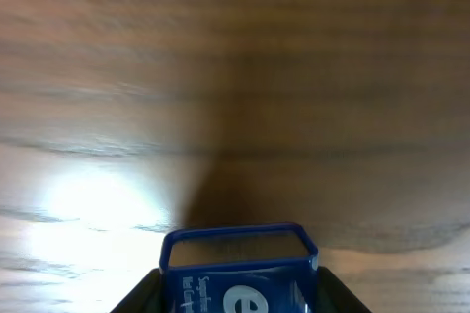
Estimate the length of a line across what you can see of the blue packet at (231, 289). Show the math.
Actual span ≈ 3.9 cm
Endpoints: (162, 289), (316, 289)
Span in the image = 316 - 162 = 154 px
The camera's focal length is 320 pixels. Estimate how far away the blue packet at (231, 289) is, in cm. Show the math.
Depth = focal length × actual span / span in the image = 320 × 3.9 / 154 = 8.1 cm
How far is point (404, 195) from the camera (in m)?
0.105
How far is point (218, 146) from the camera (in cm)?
9.6
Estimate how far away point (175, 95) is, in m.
0.090
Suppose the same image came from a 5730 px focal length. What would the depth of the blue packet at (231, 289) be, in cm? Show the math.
Depth = focal length × actual span / span in the image = 5730 × 3.9 / 154 = 145.1 cm
